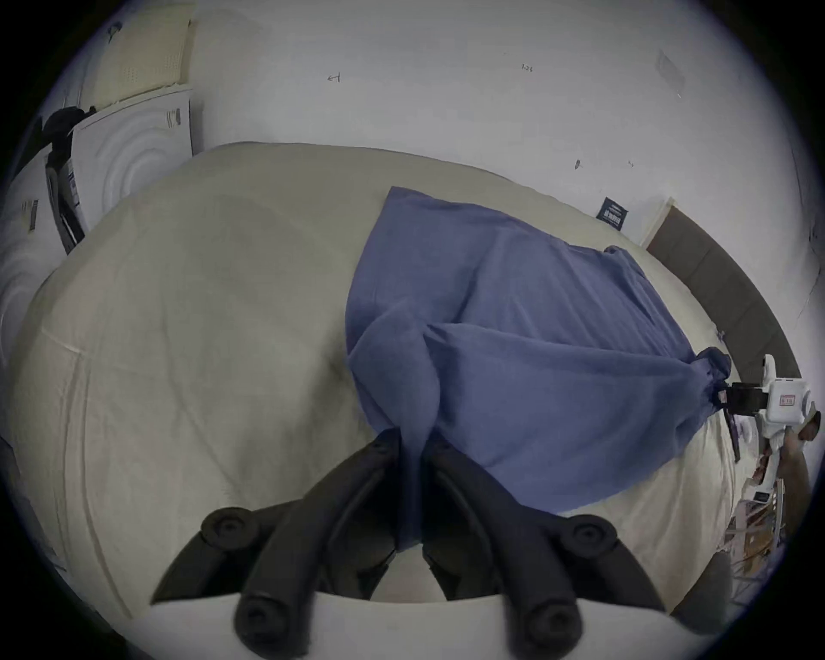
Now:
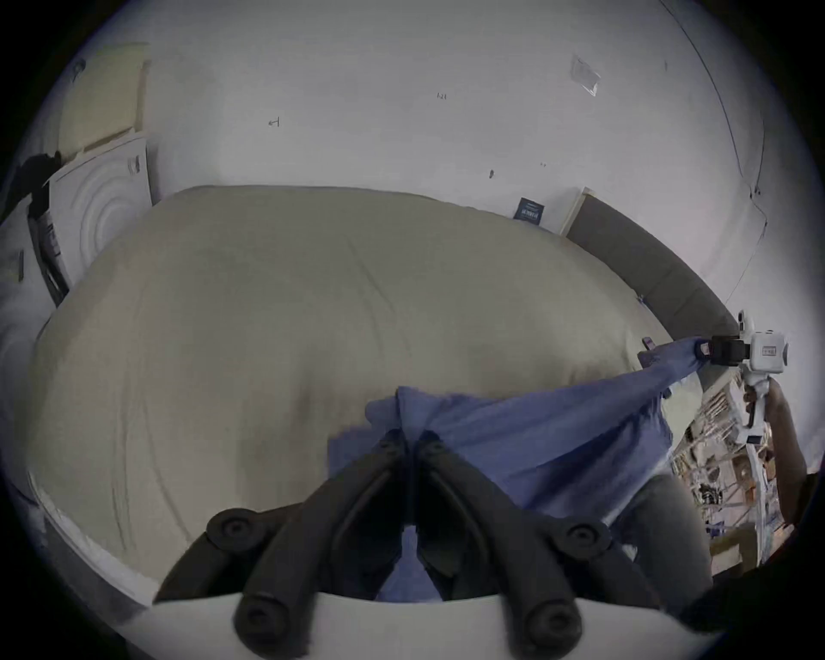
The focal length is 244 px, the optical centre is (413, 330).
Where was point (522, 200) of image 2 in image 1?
[606, 200]
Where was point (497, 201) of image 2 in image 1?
[580, 196]
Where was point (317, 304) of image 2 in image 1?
[350, 278]
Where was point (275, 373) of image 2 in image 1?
[244, 400]
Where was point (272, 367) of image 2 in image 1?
[242, 386]
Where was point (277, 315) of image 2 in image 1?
[278, 288]
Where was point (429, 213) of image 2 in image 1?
[509, 193]
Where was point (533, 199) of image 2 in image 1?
[617, 201]
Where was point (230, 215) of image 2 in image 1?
[266, 165]
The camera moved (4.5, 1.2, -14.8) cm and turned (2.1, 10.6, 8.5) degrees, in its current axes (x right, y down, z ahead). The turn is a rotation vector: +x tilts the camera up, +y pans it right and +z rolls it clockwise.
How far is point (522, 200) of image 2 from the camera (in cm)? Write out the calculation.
In image 1: (606, 200)
Lens distortion: too large to triangulate
Depth ≈ 108.8 cm
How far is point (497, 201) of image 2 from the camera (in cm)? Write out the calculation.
In image 1: (580, 196)
Lens distortion: too large to triangulate
Depth ≈ 107.9 cm
